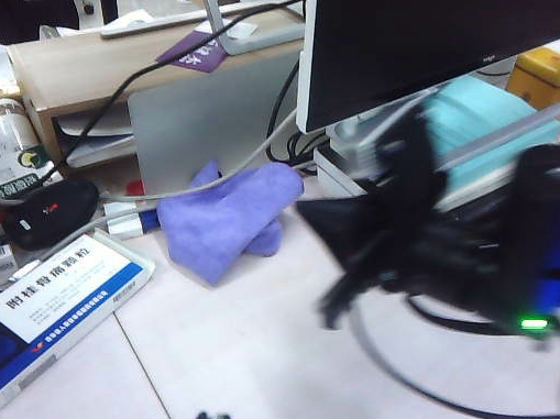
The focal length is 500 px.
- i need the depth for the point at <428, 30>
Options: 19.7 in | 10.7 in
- 19.7 in
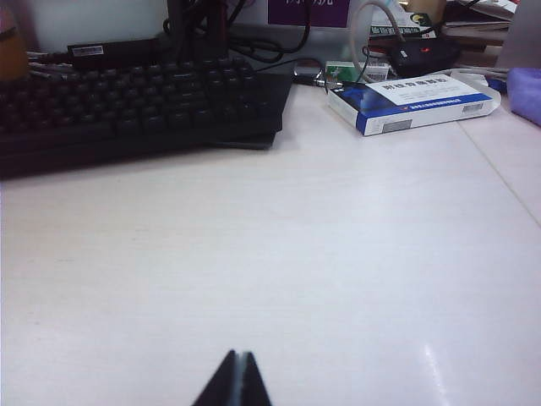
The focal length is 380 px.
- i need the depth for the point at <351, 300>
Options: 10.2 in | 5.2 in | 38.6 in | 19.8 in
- 10.2 in
